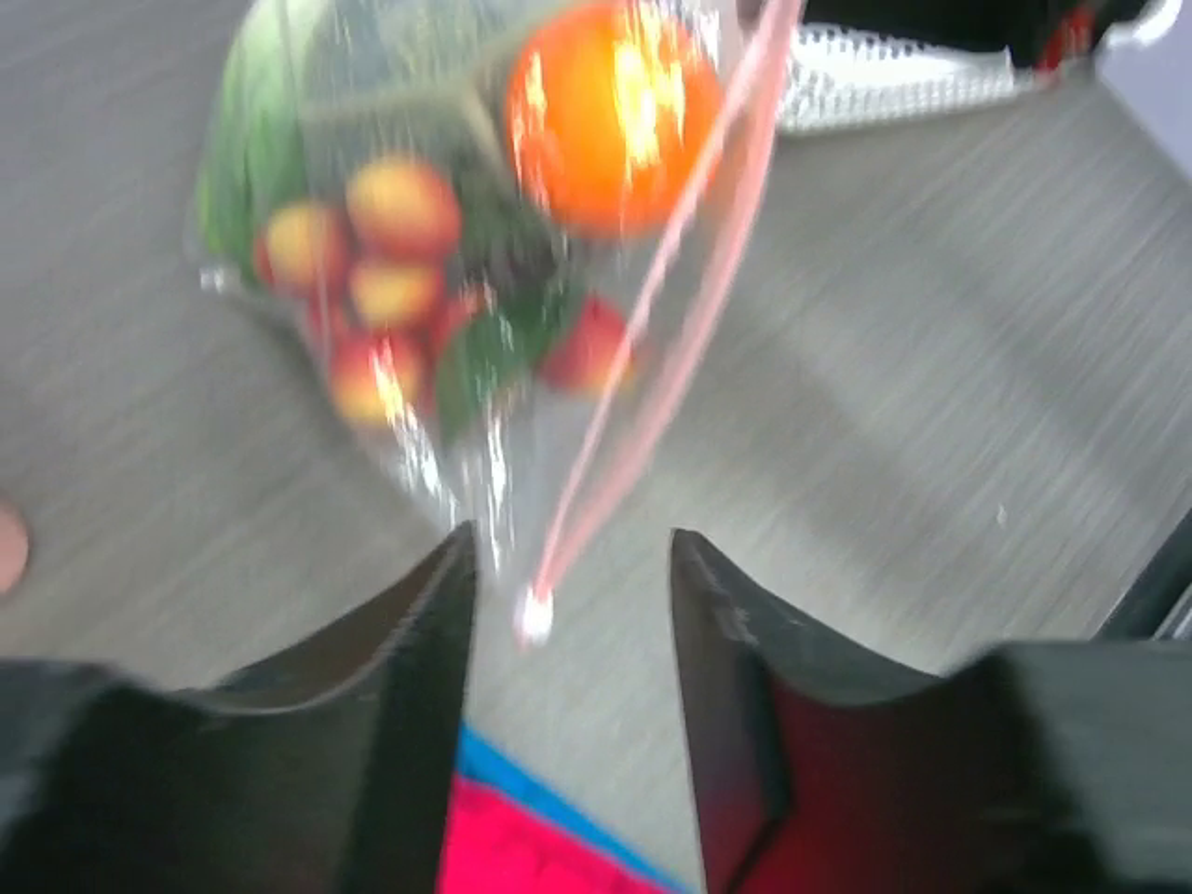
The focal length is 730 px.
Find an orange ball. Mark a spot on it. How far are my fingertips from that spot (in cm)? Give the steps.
Where the fingertips would meet: pixel (581, 540), depth: about 14.9 cm
Orange ball: pixel (615, 97), depth: about 22.2 cm
Forward = object depth - fingertip depth = 22.2 - 14.9 = 7.3 cm
Right of the fingertips: about 0.9 cm
Down from the fingertips: about -12.6 cm
Straight-line distance = sqrt(forward^2 + right^2 + down^2) = sqrt(7.3^2 + 0.9^2 + (-12.6)^2) = 14.6 cm
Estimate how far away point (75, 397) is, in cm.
36.0
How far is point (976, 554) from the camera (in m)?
0.459
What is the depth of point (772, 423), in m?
0.446
